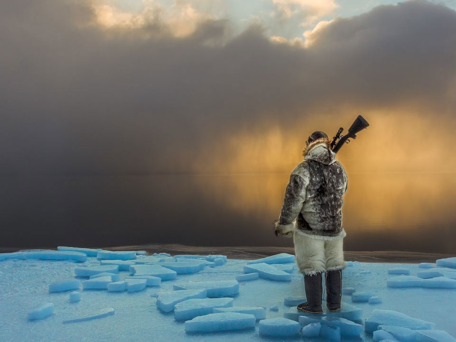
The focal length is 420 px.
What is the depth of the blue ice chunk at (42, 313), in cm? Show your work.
Endpoints: (27, 317), (54, 309)
True size ≈ 34.8 cm
Size in pixels = sqrt((54 - 27)^2 + (317 - 309)^2) = 28 px
Depth = focal length * true size / size in pixels = 420 * 34.8 / 28 = 522.0 cm
